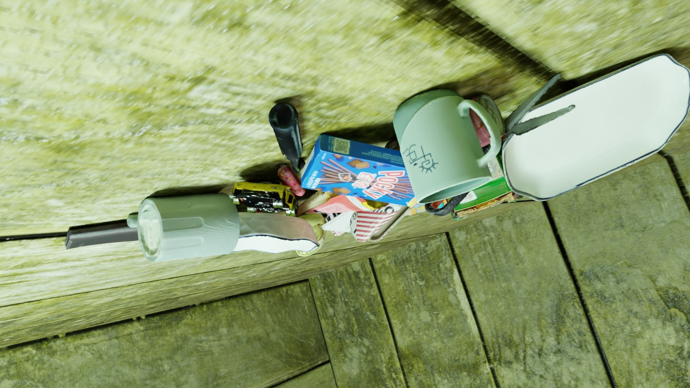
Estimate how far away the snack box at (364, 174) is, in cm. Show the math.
Edge pixels: (299, 173), (414, 194)
Physical size across the line of sight ≈ 14.2 cm
Apparent size = √((414 − 299)² + (194 − 173)²) = 117 px
Focal length ≈ 490 px
Distance from the camera = focal length × physical size ÷ apparent size = 490 × 14.2 ÷ 117 = 59.5 cm
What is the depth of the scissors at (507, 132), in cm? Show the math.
Edge pixels: (553, 75), (470, 213)
Physical size across the line of sight ≈ 20.4 cm
Apparent size = √((553 − 470)² + (213 − 75)²) = 161 px
Distance from the camera = focal length × physical size ÷ apparent size = 490 × 20.4 ÷ 161 = 62.1 cm
